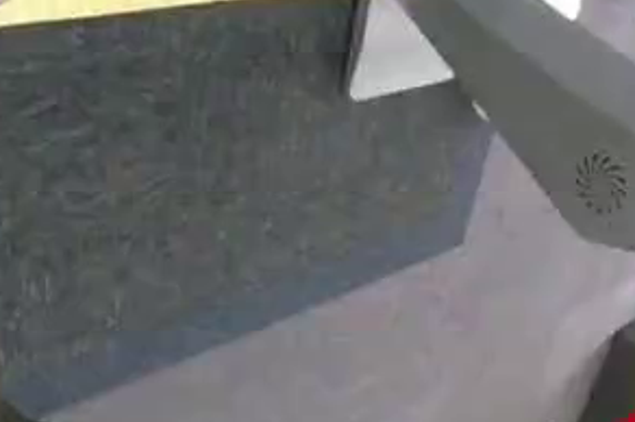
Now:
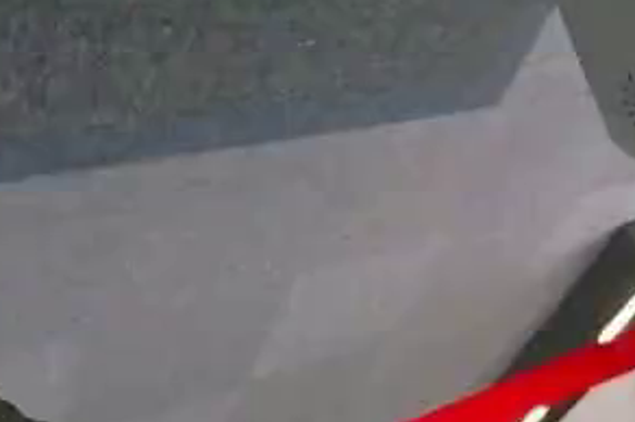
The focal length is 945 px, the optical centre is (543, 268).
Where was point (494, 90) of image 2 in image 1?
[456, 230]
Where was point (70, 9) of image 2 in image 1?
[28, 248]
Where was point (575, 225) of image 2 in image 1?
[570, 343]
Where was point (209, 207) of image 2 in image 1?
[207, 413]
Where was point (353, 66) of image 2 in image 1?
[314, 238]
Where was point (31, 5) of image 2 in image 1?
out of view
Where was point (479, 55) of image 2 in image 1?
[433, 199]
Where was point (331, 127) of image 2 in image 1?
[308, 303]
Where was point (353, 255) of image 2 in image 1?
out of view
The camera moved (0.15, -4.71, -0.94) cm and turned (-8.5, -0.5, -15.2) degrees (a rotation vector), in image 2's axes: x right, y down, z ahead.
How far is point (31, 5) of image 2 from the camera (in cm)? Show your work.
Match in image 1: out of view, so can't triangulate
Estimated depth ≈ 127.5 cm
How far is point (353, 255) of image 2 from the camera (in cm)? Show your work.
Match in image 1: out of view, so can't triangulate
Estimated depth ≈ 245.5 cm
